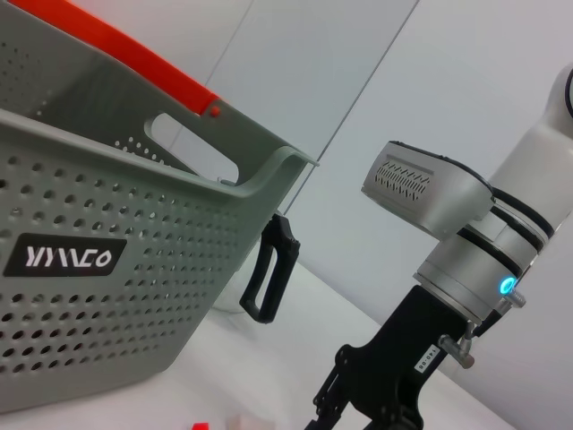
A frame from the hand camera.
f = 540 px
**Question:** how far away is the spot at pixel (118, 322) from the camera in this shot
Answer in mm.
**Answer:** Maybe 305 mm.

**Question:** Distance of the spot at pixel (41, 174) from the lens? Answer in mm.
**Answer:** Somewhere near 213 mm.

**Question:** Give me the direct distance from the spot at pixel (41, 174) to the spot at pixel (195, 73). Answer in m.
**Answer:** Just about 0.420 m.

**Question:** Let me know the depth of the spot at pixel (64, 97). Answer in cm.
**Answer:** Looks like 47.8 cm.

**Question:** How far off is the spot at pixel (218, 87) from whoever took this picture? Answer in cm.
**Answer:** That's 64.8 cm.

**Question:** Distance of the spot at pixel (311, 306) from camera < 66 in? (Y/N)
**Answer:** Y.

